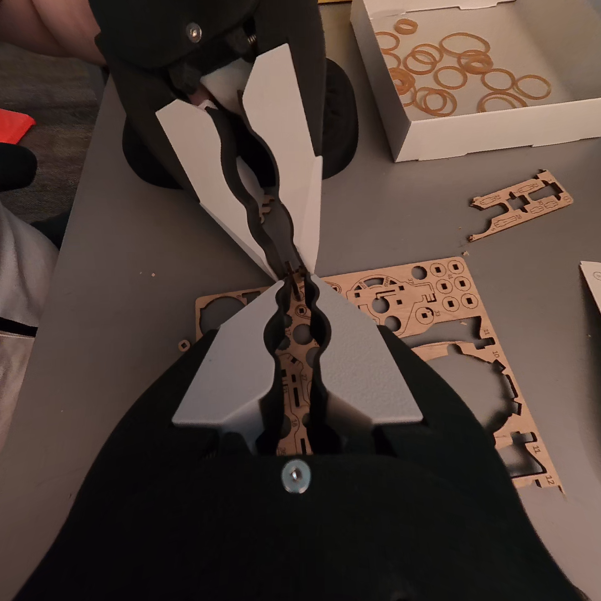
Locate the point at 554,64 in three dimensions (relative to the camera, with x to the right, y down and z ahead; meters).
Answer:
(0.223, -0.208, 0.222)

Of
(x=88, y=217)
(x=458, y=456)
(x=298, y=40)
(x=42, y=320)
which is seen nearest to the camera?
(x=458, y=456)

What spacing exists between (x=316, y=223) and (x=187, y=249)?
0.326 ft

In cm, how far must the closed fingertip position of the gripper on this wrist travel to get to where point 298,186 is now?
5.3

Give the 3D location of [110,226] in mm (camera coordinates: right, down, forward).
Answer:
(-140, -54, 185)

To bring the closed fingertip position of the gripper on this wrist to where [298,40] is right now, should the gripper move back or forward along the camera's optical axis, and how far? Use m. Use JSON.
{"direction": "back", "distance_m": 0.057}

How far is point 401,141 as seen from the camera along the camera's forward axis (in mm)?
182

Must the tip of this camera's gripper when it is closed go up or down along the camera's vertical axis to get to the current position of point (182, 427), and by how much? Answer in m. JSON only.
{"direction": "down", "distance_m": 0.045}

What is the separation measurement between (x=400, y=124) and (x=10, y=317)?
34.9cm

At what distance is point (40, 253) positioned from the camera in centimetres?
26.2

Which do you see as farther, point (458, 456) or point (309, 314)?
point (309, 314)

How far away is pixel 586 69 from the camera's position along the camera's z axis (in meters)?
0.202

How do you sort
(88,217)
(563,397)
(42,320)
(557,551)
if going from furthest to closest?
1. (88,217)
2. (42,320)
3. (563,397)
4. (557,551)

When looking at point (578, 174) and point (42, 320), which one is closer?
point (42, 320)

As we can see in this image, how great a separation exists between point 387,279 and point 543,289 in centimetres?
10.0

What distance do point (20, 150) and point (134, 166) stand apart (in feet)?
1.107

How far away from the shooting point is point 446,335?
156 mm

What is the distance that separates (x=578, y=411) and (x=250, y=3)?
0.248 m

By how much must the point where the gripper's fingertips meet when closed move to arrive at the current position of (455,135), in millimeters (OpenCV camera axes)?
(112, -104, 26)

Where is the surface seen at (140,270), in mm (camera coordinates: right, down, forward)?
(-111, -21, 174)

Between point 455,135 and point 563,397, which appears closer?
point 563,397

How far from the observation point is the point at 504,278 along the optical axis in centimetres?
16.6

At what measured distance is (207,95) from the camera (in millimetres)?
131

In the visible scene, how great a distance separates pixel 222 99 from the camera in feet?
0.426

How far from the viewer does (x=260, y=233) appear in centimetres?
14.3

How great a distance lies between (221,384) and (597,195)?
28.2cm

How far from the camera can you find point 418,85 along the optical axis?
22.1 centimetres
